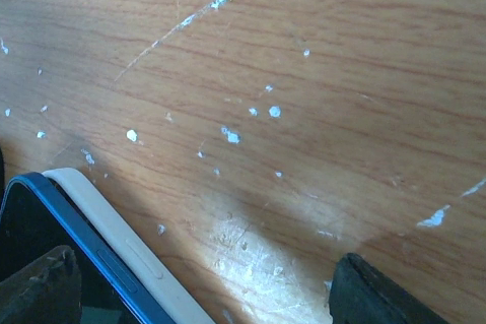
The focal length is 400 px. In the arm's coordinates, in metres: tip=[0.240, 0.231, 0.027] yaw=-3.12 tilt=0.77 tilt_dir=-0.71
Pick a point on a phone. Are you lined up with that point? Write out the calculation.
Phone: pixel (185, 310)
Spot straight below the gripper: (252, 245)
Error right in the picture ≈ -0.019 m
Error up in the picture ≈ -0.022 m
Picture right, in the arm's axes = (cos(yaw), sin(yaw)) = (cos(-3.12), sin(-3.12)) = (-1.000, -0.022)
Picture up, in the arm's axes = (-sin(yaw), cos(yaw)) = (0.022, -1.000)
Move = error right × picture right + error up × picture up = -0.019 × (-1.000, -0.022) + (-0.022) × (0.022, -1.000) = (0.019, 0.022) m
Goal = tip + move = (0.240, 0.231) + (0.019, 0.022) = (0.259, 0.253) m
Length of the move = √(0.019² + 0.022²) = 0.029 m
Lined up (within 0.02 m)? 0.029 ≥ 0.02, so no
